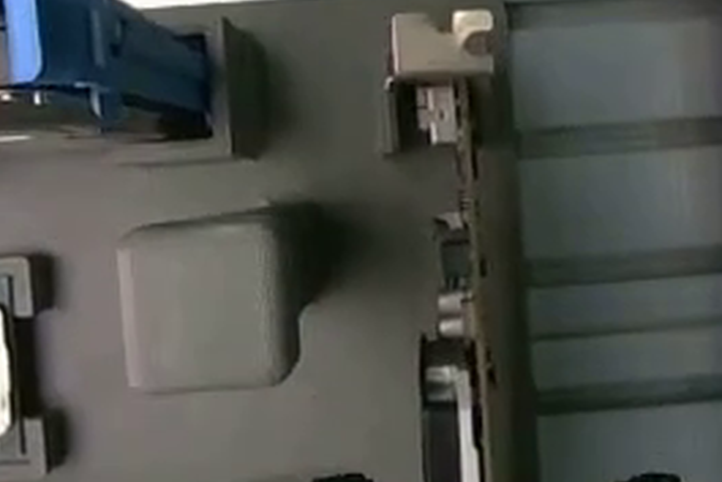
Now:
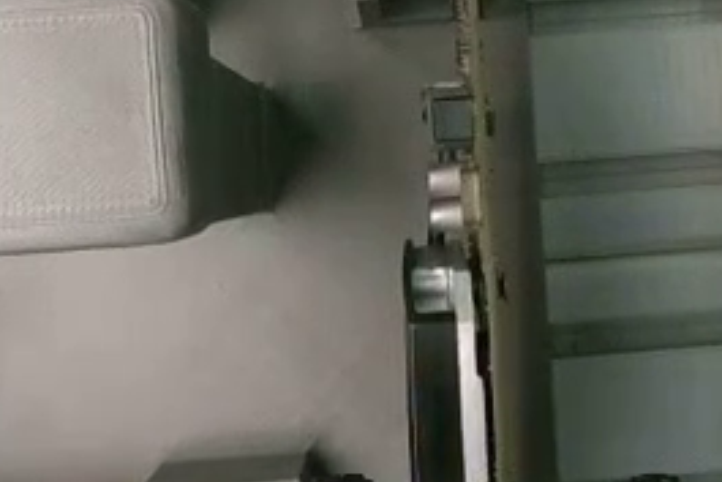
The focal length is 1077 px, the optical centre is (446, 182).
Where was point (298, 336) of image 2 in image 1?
[335, 399]
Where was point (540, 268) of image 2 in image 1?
[527, 347]
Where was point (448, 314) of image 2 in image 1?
[451, 402]
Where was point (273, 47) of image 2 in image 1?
[316, 171]
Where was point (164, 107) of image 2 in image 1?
[270, 304]
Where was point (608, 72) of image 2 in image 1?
[581, 188]
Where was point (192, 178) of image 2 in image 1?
[286, 346]
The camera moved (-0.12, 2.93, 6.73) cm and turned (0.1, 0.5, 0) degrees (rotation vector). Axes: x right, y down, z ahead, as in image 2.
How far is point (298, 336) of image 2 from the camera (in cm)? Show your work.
Same point in image 1: (335, 399)
Lens distortion: small
Corrected for the turn = (335, 399) rotated by (-0.1, -0.5, 0) degrees = (325, 401)
Shift in y = 401 - 336 = 65 px
Pixels from centre = 401 - 182 = 219 px
Depth = (focal length * move down - pixels from centre * move ahead) / shift = (1077 * 2.93 - 219 * 6.73) / 65 = (3155.61 - 1473.87) / 65 = 1681.74 / 65 = 25.9 cm
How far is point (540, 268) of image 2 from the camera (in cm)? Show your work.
Same point in image 1: (527, 347)
Lens distortion: small
Corrected for the turn = (527, 347) rotated by (-0.1, -0.5, 0) degrees = (518, 349)
Shift in y = 349 - 268 = 81 px
Pixels from centre = 349 - 182 = 167 px
Depth = (focal length * move down - pixels from centre * move ahead) / shift = (1077 * 2.93 - 167 * 6.73) / 81 = (3155.61 - 1123.91) / 81 = 2031.7 / 81 = 25.1 cm
